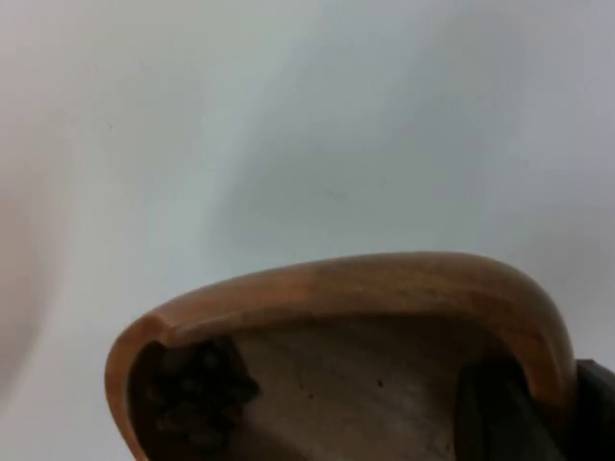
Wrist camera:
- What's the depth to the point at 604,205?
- Approximately 24.3 cm.
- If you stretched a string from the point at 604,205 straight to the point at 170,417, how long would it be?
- 19.7 cm or so.
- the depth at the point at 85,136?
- Roughly 25.0 cm.
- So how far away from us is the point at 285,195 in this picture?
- It's 24.6 cm away.
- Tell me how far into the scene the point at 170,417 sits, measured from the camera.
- Close to 13.2 cm.
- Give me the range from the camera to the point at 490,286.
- 10.4 cm.
